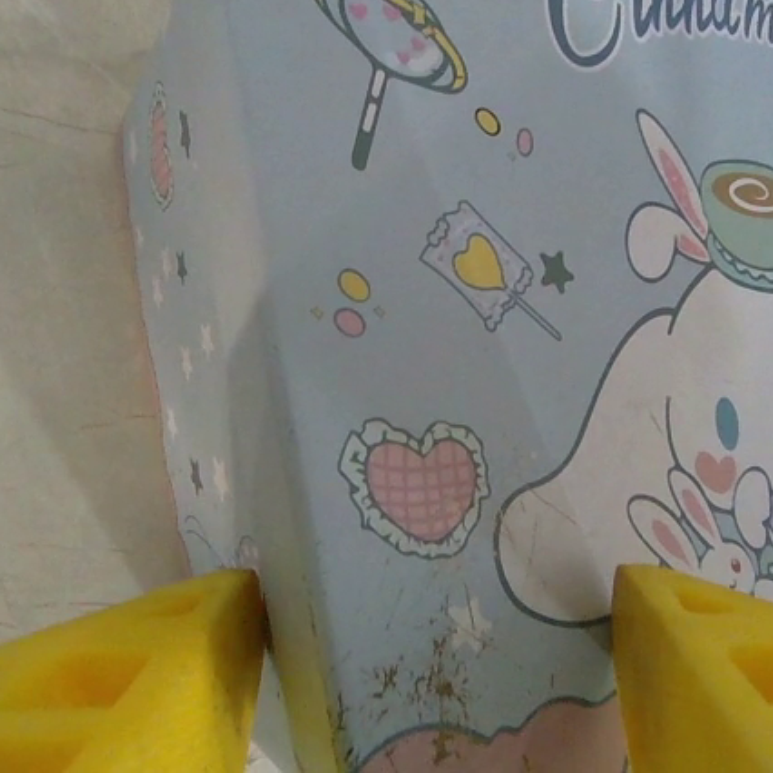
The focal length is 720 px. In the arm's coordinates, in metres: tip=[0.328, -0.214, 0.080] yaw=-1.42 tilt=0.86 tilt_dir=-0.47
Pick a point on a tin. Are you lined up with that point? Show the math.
Tin: pixel (587, 267)
Going straight down, the gripper lands at: (434, 609)
Gap right in the image ≈ 0.018 m
Gap up in the image ≈ 0.046 m
Image right, in the arm's axes = (cos(yaw), sin(yaw)) = (cos(-1.42), sin(-1.42)) = (0.150, -0.989)
Image up, in the arm's axes = (-sin(yaw), cos(yaw)) = (0.989, 0.150)
Move = gap right * image right + gap up * image up = 0.018 * (0.150, -0.989) + 0.046 * (0.989, 0.150) = (0.048, -0.011) m
Goal = tip + move = (0.328, -0.214) + (0.048, -0.011) = (0.376, -0.225) m
Distance to move = sqrt(0.048^2 + (-0.011)^2) = 0.049 m
Lined up (within 0.02 m)? 0.049 >= 0.02, so no
